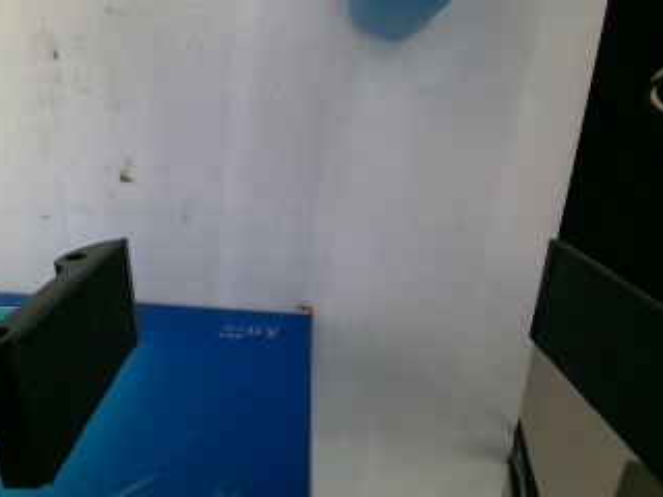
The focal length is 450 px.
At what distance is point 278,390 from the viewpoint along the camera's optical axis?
204 mm

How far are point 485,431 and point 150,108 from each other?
11.86 inches

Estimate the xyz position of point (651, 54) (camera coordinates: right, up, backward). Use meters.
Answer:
(0.237, 0.144, -0.354)

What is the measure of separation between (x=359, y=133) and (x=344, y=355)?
141 millimetres

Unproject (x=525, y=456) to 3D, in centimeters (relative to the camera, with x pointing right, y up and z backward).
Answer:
(13.5, -14.6, -32.6)

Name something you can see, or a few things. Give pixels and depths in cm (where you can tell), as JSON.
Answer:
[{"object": "box", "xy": [208, 394], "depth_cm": 19.5}, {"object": "bottle", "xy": [396, 13]}]

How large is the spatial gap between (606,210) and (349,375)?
24.9 cm

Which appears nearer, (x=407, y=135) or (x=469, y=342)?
(x=407, y=135)

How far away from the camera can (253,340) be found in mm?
245

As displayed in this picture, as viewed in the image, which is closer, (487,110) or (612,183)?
(487,110)

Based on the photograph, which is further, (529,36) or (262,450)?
(529,36)

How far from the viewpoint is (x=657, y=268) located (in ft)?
1.227

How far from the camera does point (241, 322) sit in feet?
0.872

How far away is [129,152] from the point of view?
254 millimetres

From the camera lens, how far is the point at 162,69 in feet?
0.795

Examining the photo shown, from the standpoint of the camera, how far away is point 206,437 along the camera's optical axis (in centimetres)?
17.0

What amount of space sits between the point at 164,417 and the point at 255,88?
175 mm

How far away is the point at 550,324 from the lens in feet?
0.327
